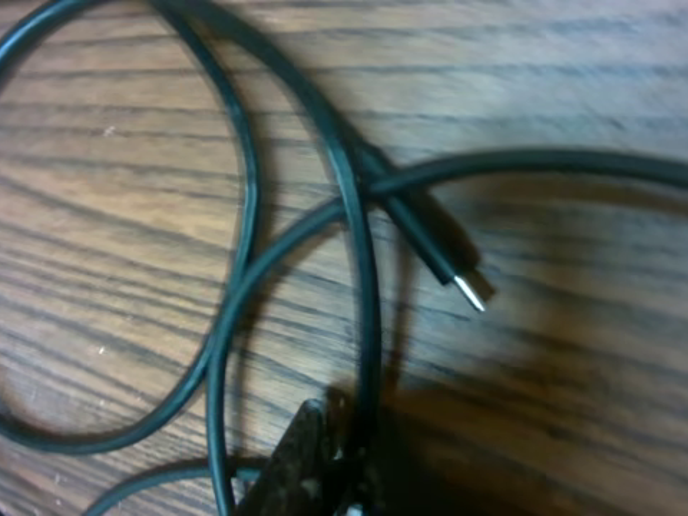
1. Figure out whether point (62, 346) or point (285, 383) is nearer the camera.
point (285, 383)
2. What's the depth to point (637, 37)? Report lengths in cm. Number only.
7.9
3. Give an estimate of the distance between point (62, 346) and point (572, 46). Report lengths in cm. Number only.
14.0
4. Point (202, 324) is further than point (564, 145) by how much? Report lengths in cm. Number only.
2.8
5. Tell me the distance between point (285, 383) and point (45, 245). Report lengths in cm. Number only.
7.8
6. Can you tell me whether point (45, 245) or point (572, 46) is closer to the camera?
point (572, 46)
